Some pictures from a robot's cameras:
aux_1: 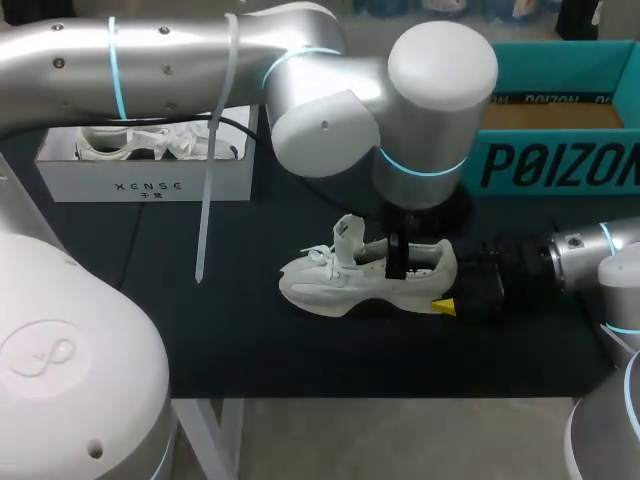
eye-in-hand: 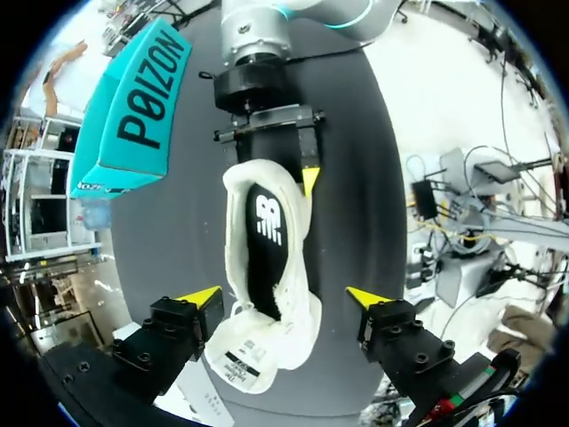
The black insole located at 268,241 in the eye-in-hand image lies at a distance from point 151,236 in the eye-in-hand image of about 281 mm.
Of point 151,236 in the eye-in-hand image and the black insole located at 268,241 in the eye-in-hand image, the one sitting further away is point 151,236 in the eye-in-hand image.
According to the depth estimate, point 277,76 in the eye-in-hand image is 146 mm from the camera.
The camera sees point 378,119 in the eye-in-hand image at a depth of 228 mm.
